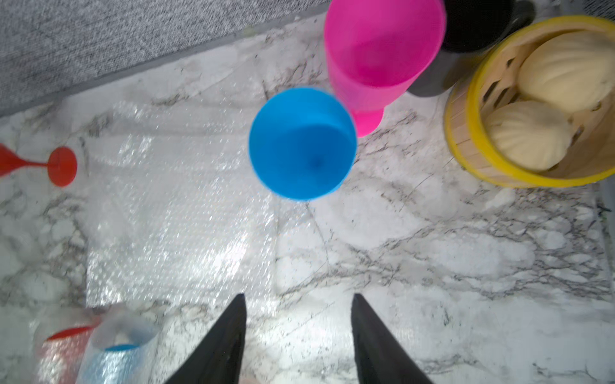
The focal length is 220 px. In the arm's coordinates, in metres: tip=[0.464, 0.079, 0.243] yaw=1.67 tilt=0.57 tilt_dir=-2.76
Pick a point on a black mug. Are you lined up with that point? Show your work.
Black mug: at (496, 13)
Going straight down, the gripper lands at: (327, 236)
Gap right in the image: about 0.171 m
Gap up in the image: about 0.221 m
Image right, in the arm's axes = (cos(yaw), sin(yaw)) = (cos(1.67), sin(1.67)) = (-0.099, 0.995)
Image up, in the arm's axes = (-sin(yaw), cos(yaw)) = (-0.995, -0.099)
Move = gap right * image right + gap up * image up = 0.171 * (-0.099, 0.995) + 0.221 * (-0.995, -0.099) = (-0.237, 0.148) m
Goal = tip + move = (0.464, 0.079) + (-0.237, 0.148) = (0.227, 0.227) m
Length of the move = sqrt((-0.237)^2 + 0.148^2) = 0.279 m
Lined up (within 0.02 m)? 0.279 >= 0.02, so no
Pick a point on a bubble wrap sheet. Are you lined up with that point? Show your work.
Bubble wrap sheet: at (180, 212)
Going straight down, the gripper lands at: (327, 236)
Gap right in the image: about -0.251 m
Gap up in the image: about 0.029 m
Image right, in the arm's axes = (cos(yaw), sin(yaw)) = (cos(1.67), sin(1.67)) = (-0.099, 0.995)
Image up, in the arm's axes = (-sin(yaw), cos(yaw)) = (-0.995, -0.099)
Move = gap right * image right + gap up * image up = -0.251 * (-0.099, 0.995) + 0.029 * (-0.995, -0.099) = (-0.004, -0.253) m
Goal = tip + move = (0.464, 0.079) + (-0.004, -0.253) = (0.460, -0.174) m
Length of the move = sqrt((-0.004)^2 + (-0.253)^2) = 0.253 m
Lined up (within 0.02 m)? 0.253 >= 0.02, so no
